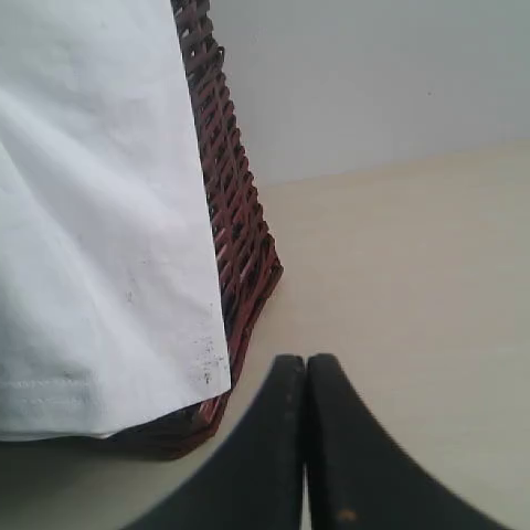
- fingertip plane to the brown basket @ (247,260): 31.8 cm.
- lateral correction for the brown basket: Left.
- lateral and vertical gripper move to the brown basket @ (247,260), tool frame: Left: 4.2 cm and down: 9.7 cm.
